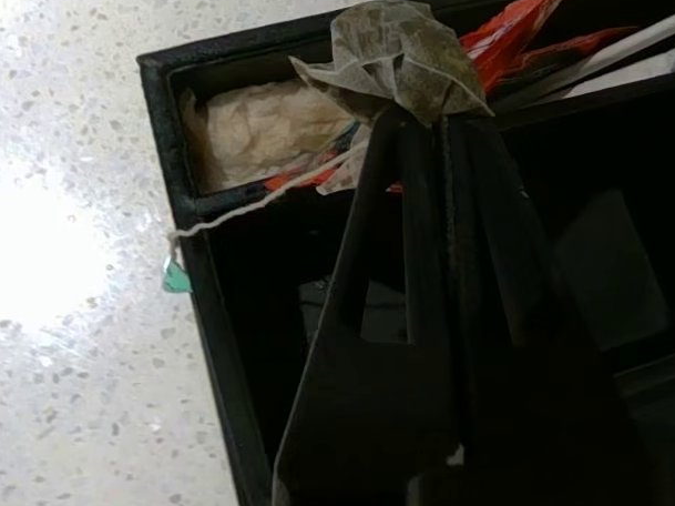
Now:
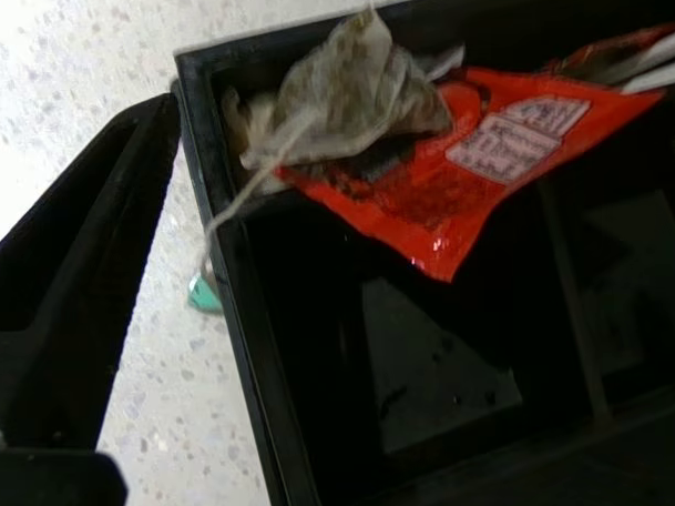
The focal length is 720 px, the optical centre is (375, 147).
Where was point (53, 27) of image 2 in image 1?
[33, 26]
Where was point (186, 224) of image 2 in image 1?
[159, 218]
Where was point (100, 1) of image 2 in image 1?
[78, 1]
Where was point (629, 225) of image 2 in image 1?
[588, 221]
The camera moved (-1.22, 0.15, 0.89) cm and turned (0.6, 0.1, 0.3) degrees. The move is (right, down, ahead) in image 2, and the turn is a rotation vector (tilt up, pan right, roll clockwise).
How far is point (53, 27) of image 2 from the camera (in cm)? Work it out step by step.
Match in image 1: (33, 26)
Lens distortion: small
Corrected for the turn = (33, 26) rotated by (-0.6, -0.1, -0.3) degrees = (31, 35)
Disparity in x = 31 - 53 = -22 px
Pixels from centre = 31 - 375 = -344 px
Depth = (focal length * move right - pixels from centre * move ahead) / disparity = (720 * (-1.22) - (-344) * 0.89) / (-22) = (-878.4 - (-306.16)) / (-22) = -572.24 / (-22) = 26.0 cm
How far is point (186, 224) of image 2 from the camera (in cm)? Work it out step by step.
Match in image 1: (159, 218)
Lens distortion: small
Corrected for the turn = (159, 218) rotated by (-0.6, -0.1, -0.3) degrees = (158, 227)
Disparity in x = 158 - 186 = -28 px
Pixels from centre = 158 - 375 = -217 px
Depth = (focal length * move right - pixels from centre * move ahead) / disparity = (720 * (-1.22) - (-217) * 0.89) / (-28) = (-878.4 - (-193.13)) / (-28) = -685.27 / (-28) = 24.5 cm
